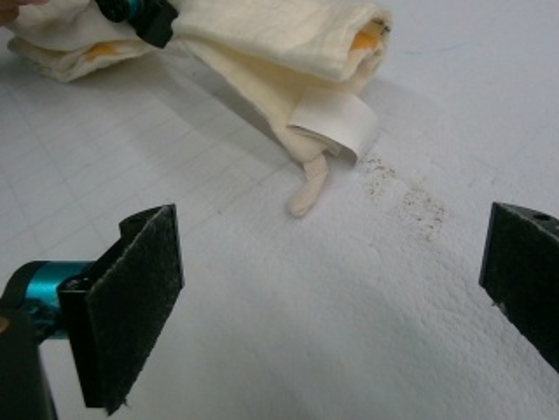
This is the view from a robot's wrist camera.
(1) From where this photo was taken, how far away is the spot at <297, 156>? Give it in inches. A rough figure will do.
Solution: 7 in
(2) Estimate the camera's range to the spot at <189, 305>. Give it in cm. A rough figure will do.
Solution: 15 cm
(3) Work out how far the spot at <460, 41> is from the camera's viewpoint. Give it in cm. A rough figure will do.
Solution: 24 cm
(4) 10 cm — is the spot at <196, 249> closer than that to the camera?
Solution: no
